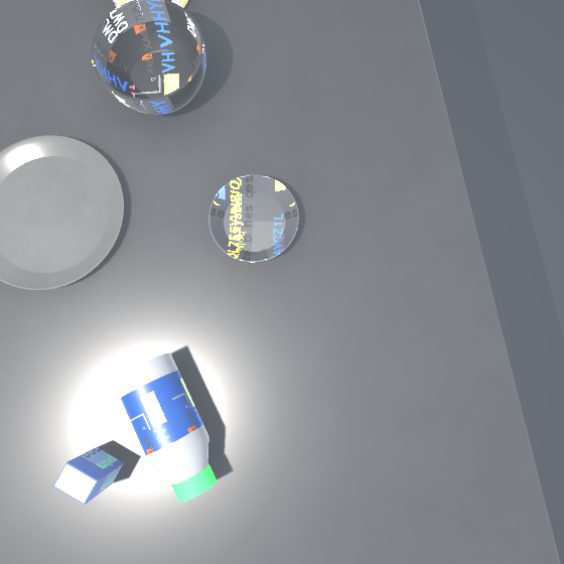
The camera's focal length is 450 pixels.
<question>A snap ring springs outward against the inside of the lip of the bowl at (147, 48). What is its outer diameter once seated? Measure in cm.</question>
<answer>8.6 centimeters.</answer>
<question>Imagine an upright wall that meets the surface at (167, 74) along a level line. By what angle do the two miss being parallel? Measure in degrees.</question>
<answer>90 degrees.</answer>
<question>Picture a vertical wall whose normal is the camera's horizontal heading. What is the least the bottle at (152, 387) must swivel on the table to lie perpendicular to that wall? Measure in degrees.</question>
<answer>22 degrees.</answer>
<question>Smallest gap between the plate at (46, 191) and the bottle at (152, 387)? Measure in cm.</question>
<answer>8.9 centimeters.</answer>
